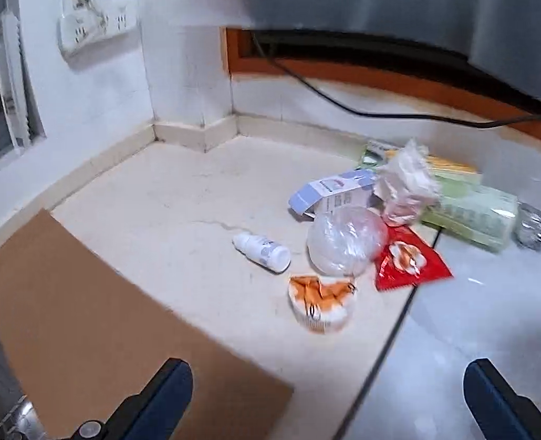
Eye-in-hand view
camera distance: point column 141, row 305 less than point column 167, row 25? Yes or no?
yes

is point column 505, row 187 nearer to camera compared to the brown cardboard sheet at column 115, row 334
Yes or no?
no

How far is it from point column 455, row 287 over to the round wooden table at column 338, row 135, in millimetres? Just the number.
no round wooden table visible

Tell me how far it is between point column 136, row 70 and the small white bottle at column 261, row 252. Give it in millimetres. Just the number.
475

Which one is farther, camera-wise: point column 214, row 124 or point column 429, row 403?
point column 214, row 124

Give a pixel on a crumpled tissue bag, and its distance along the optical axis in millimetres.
column 407, row 183, 297 millimetres

